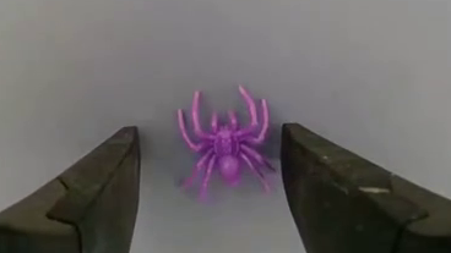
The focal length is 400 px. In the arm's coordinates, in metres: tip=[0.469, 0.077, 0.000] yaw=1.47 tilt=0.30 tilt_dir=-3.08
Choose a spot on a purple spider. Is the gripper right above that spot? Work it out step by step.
Purple spider: pixel (223, 144)
Spot straight below the gripper: (210, 151)
Offset right in the image ≈ 0.004 m
Offset up in the image ≈ 0.001 m
Image right, in the arm's axes = (cos(yaw), sin(yaw)) = (cos(1.47), sin(1.47)) = (0.101, 0.995)
Image up, in the arm's axes = (-sin(yaw), cos(yaw)) = (-0.995, 0.101)
Move = offset right × image right + offset up × image up = 0.004 × (0.101, 0.995) + 0.001 × (-0.995, 0.101) = (-0.001, 0.004) m
Target = tip + move = (0.469, 0.077) + (-0.001, 0.004) = (0.468, 0.081) m
Length of the move = √((-0.001)² + 0.004²) = 0.004 m
Lined up (within 0.02 m)? 0.004 < 0.02, so yes
